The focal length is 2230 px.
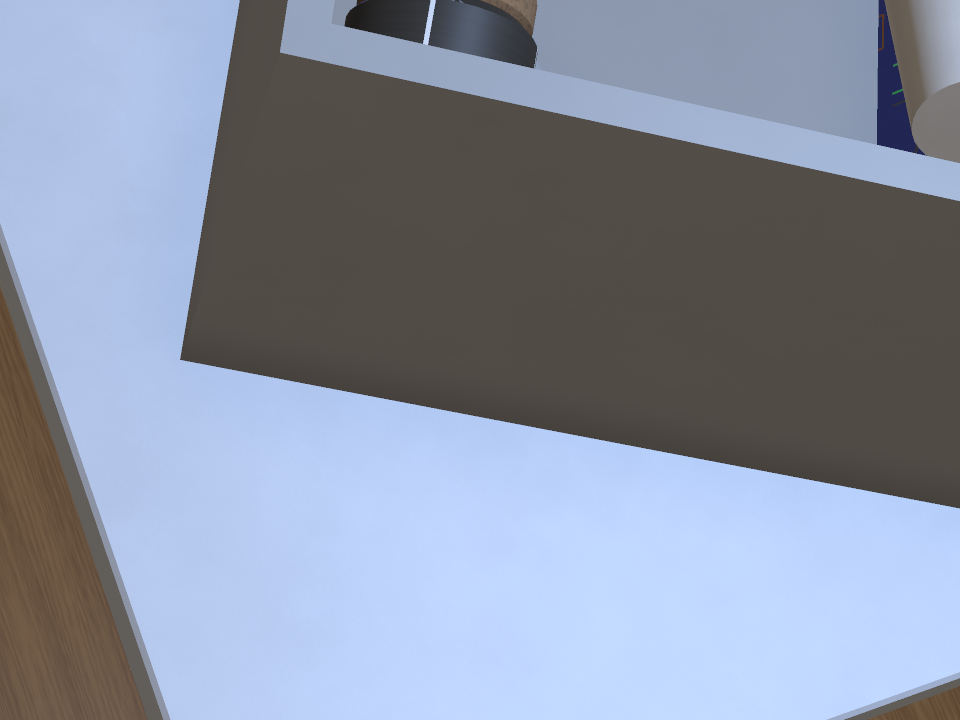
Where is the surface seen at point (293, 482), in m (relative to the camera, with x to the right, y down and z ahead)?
(-0.070, 0.046, 0.834)

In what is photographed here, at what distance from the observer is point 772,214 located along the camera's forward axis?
70.8 centimetres

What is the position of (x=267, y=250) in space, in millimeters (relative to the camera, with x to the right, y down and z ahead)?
(-72, -37, 759)

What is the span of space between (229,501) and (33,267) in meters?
0.12

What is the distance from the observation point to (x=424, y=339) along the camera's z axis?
809mm

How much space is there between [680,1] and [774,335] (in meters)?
0.24

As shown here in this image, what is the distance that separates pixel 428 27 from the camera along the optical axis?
77.9 centimetres

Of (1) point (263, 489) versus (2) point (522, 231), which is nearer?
(2) point (522, 231)

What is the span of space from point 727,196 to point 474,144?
0.08 m

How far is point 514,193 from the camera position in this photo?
2.330 feet

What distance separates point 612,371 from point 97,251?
0.668ft

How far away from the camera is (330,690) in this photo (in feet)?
2.64

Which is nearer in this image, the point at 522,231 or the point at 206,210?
the point at 522,231

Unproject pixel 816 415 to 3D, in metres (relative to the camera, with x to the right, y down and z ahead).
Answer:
(0.127, 0.021, 0.837)

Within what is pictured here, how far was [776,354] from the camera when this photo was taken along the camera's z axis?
2.608ft

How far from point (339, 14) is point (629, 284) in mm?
229

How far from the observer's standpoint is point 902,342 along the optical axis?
2.553 feet

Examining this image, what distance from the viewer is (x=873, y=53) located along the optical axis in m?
0.98

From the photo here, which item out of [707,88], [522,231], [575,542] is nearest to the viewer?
[522,231]

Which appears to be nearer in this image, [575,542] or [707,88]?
[575,542]

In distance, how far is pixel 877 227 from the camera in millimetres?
709

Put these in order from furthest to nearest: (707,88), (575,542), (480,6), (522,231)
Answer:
(707,88), (575,542), (480,6), (522,231)

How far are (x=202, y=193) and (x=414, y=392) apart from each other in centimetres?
11.7
